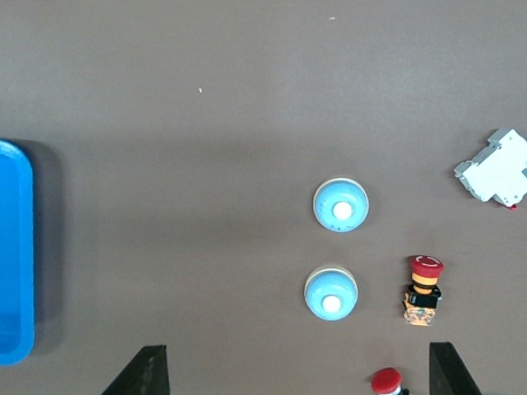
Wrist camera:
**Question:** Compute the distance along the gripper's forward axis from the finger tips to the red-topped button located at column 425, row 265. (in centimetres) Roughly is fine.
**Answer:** 34 cm.

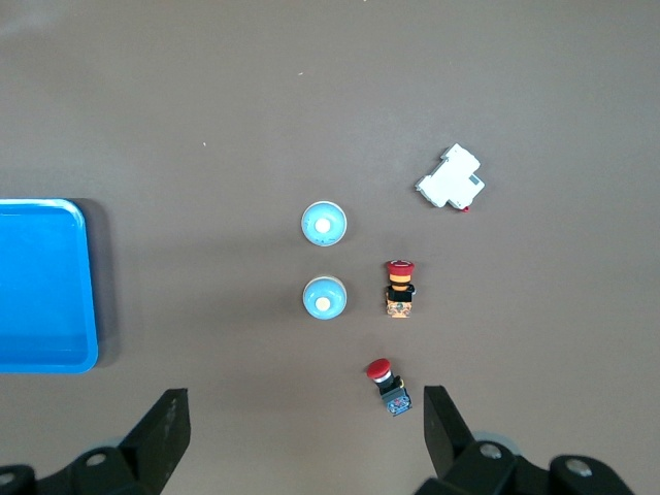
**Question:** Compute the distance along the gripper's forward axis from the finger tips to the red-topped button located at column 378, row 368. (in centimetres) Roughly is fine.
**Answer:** 40 cm.

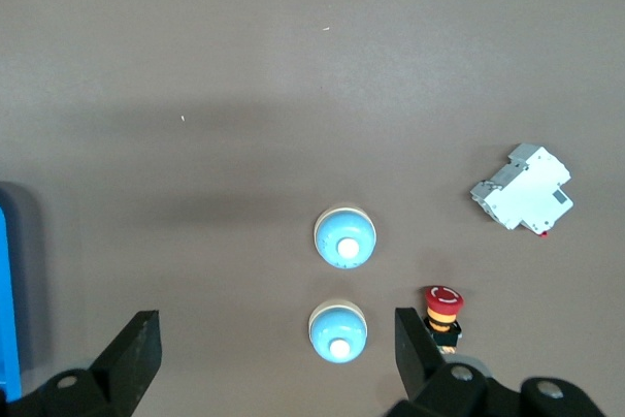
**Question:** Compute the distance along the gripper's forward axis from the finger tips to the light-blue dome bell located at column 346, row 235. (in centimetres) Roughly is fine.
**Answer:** 22 cm.

